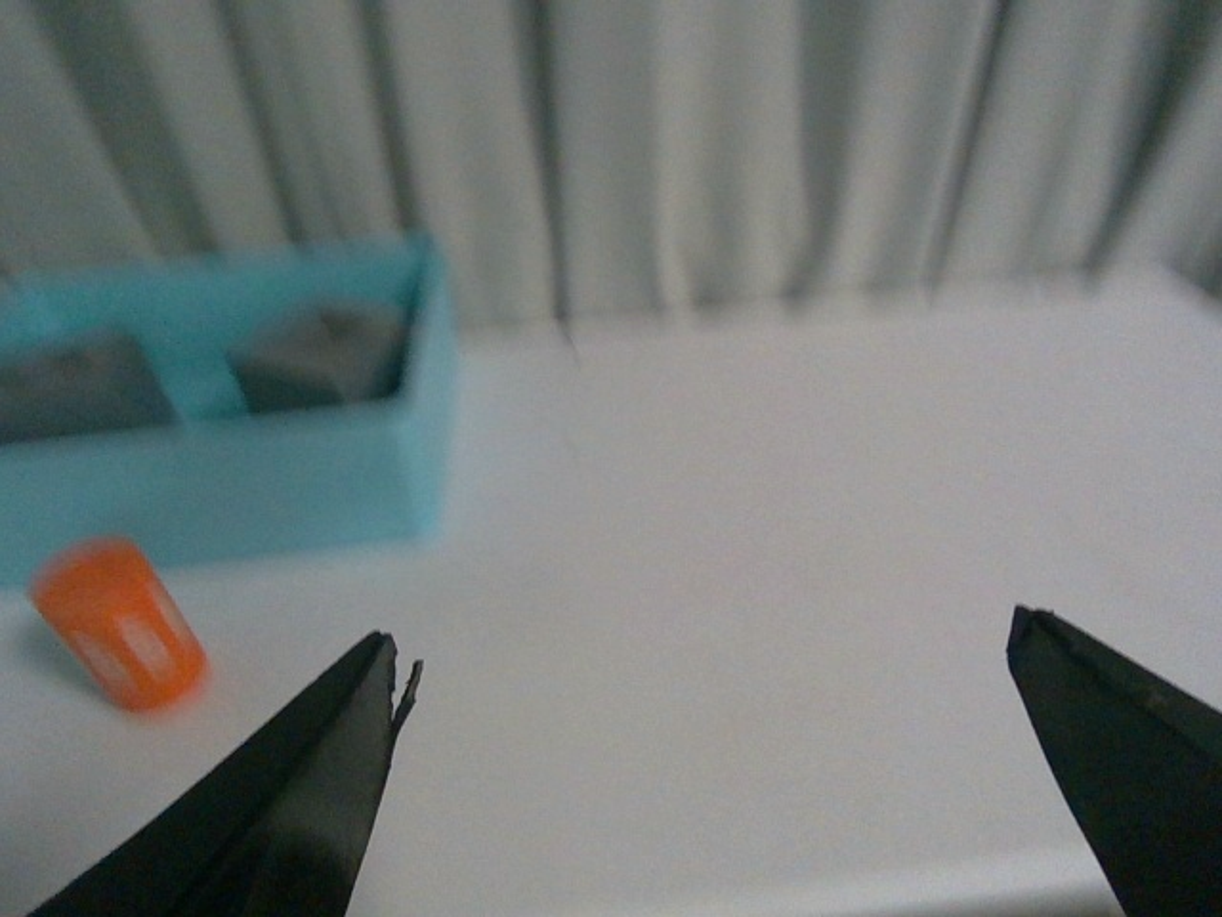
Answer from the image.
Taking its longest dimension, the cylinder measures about 9.1 cm.
